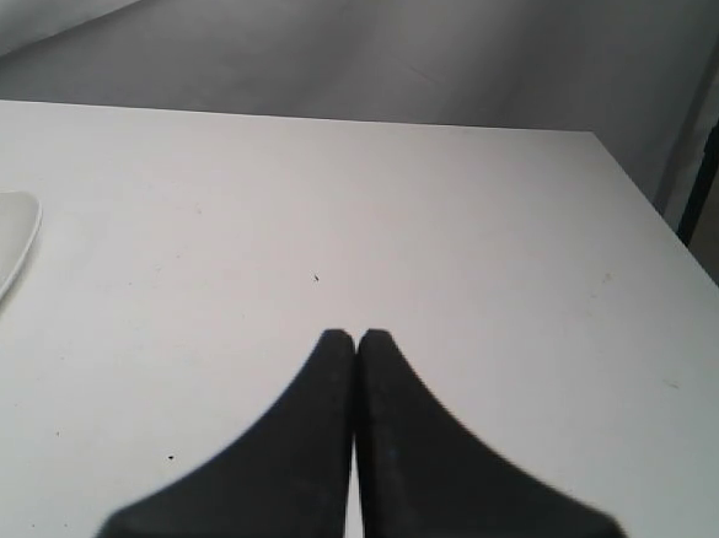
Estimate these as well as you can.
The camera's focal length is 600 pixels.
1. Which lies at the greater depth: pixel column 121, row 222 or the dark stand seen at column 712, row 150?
The dark stand seen at column 712, row 150
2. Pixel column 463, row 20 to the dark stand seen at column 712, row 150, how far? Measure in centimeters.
About 42.5 centimeters
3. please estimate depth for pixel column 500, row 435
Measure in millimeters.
About 333 millimeters
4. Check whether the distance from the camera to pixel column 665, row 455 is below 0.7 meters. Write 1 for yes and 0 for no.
1
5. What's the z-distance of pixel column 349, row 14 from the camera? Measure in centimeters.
About 78.2 centimeters
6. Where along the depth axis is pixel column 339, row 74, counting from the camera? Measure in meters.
About 0.834 meters
